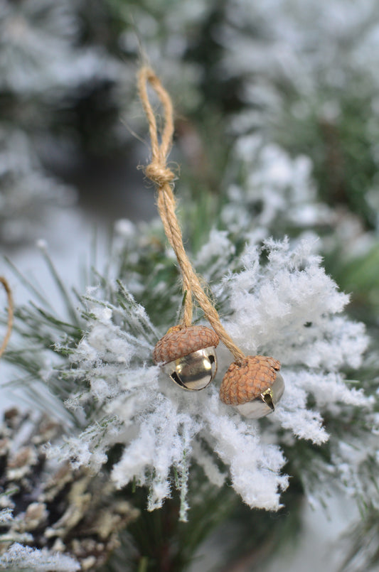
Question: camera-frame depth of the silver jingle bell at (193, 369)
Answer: 184 mm.

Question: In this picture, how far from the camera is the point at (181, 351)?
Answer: 182 mm.

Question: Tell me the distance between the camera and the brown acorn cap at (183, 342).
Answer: 182 mm.

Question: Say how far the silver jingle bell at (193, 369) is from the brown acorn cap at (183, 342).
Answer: 9 mm.

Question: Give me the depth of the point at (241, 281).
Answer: 195 mm.

